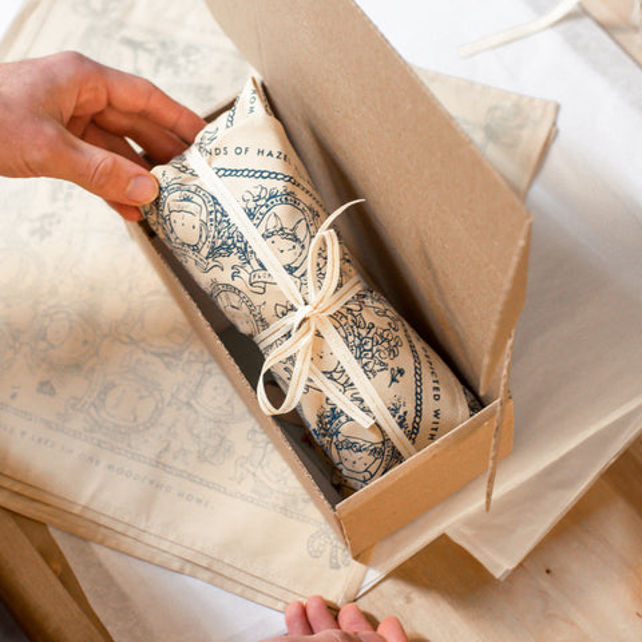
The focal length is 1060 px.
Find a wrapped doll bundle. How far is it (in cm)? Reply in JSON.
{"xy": [300, 296], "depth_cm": 60.2}
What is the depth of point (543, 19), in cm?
72.3
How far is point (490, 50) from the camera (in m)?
0.731
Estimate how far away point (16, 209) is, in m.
0.808
